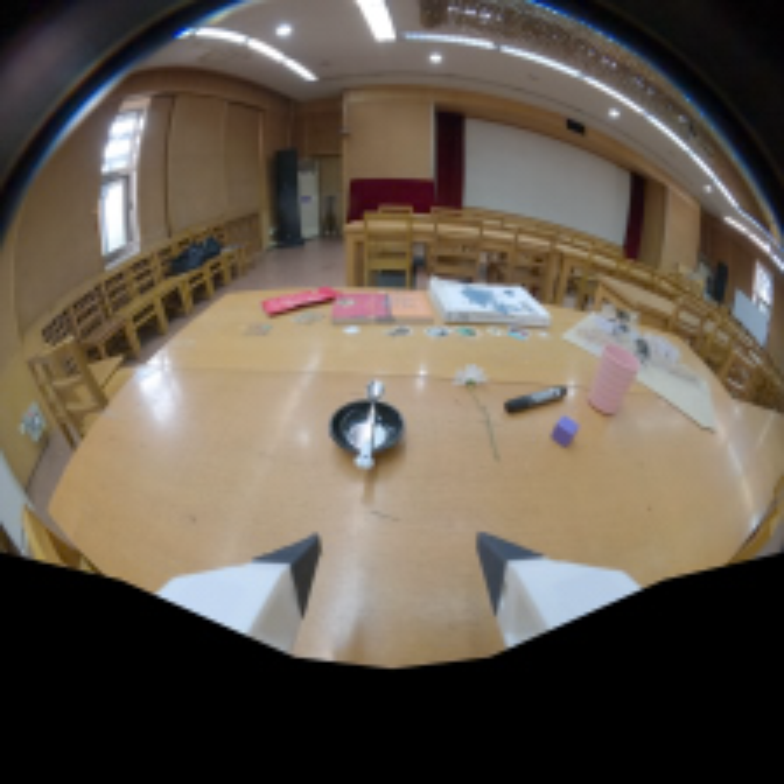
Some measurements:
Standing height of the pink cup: 0.101 m
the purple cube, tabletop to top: 0.029 m
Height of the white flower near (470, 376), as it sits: 0.024 m
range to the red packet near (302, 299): 0.758 m
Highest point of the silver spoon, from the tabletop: 0.043 m
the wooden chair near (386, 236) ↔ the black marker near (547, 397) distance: 2.071 m
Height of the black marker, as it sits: 0.019 m
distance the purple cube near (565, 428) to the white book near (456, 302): 0.432 m
